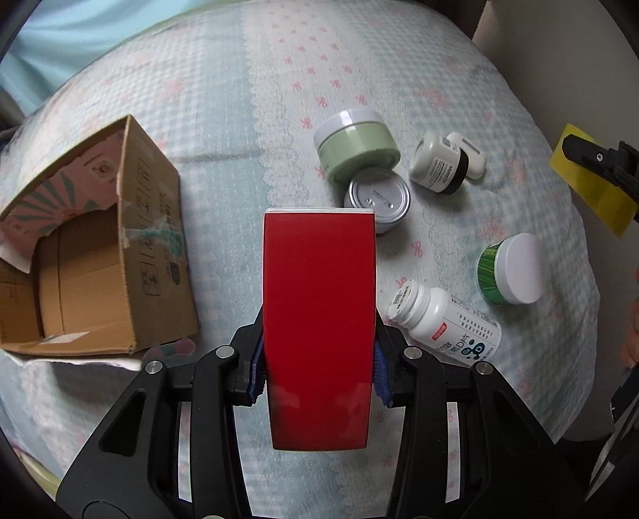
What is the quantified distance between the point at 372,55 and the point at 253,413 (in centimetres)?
45.0

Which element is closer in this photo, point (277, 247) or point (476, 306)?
point (277, 247)

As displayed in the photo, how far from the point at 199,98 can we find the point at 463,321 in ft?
1.192

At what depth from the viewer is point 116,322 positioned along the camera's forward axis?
179mm

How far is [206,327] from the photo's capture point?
191 mm

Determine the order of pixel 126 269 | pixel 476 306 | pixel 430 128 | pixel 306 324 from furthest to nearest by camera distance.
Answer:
pixel 430 128 → pixel 476 306 → pixel 126 269 → pixel 306 324

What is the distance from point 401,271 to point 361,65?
268 mm

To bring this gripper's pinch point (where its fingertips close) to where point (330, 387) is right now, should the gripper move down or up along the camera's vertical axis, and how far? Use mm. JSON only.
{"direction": "down", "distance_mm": 18}

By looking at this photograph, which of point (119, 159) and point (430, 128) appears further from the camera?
point (430, 128)

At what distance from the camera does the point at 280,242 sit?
0.270 feet

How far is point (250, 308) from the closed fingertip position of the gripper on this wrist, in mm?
91

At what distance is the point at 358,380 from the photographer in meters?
0.081

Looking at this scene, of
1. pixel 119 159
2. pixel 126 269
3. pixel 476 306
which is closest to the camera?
pixel 126 269

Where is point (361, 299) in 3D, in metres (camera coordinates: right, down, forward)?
(0.014, 0.019, 0.082)

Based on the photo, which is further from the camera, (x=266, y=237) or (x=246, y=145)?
(x=246, y=145)

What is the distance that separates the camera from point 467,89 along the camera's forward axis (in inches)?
10.57

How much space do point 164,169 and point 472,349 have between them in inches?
12.04

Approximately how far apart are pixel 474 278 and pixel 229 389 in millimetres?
243

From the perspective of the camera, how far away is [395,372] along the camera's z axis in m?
0.070

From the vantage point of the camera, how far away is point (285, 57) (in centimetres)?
25.7

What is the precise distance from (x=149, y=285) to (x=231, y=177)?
5.21 inches

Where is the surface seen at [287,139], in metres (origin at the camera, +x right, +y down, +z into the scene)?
(-0.032, -0.106, 0.229)

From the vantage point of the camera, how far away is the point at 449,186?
0.658 ft

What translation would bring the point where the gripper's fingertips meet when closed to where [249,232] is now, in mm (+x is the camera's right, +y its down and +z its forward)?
(-62, -46, 80)

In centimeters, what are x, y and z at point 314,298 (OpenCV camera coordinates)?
(-0.2, 1.8, 8.2)

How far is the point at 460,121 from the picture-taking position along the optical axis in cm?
25.2

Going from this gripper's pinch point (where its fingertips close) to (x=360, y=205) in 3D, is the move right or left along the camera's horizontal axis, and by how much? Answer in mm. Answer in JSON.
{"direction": "right", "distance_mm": 31}
